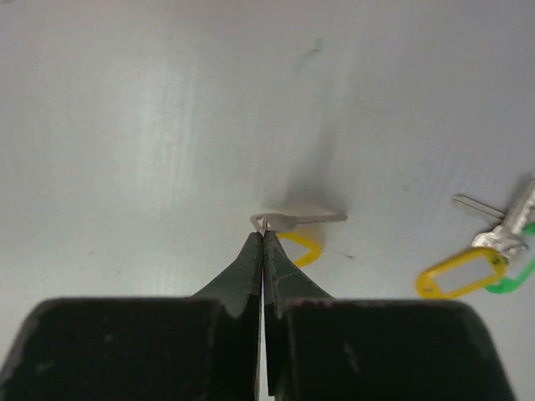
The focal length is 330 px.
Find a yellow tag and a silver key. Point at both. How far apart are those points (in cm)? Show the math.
Yellow tag: pixel (476, 258), depth ≈ 18.1 cm
Silver key: pixel (281, 223), depth ≈ 18.0 cm
Difference across the image ≈ 11.1 cm
Depth difference = 18.1 - 18.0 = 0.1 cm
Straight-line distance = sqrt(difference across the image^2 + depth difference^2) = sqrt(11.1^2 + 0.1^2) = 11.1 cm
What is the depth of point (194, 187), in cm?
17.9
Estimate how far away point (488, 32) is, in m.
0.139
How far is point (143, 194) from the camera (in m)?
0.183
